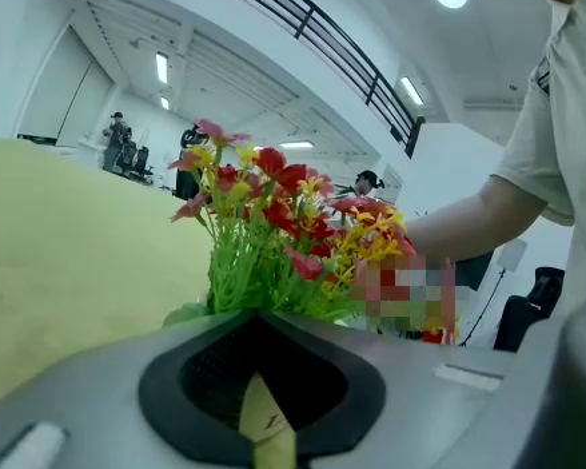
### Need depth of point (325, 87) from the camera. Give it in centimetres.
Roughly 218.3cm.

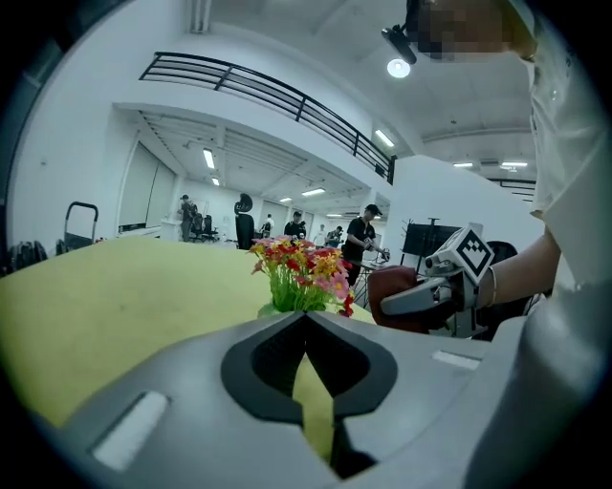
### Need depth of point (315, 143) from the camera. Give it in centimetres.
Roughly 229.2cm.

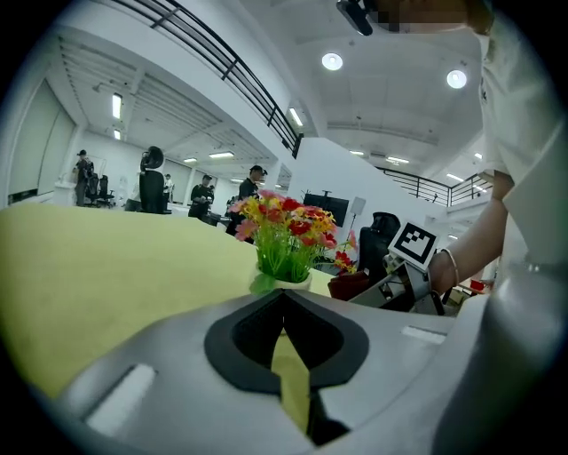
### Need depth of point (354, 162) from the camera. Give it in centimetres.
Roughly 346.4cm.

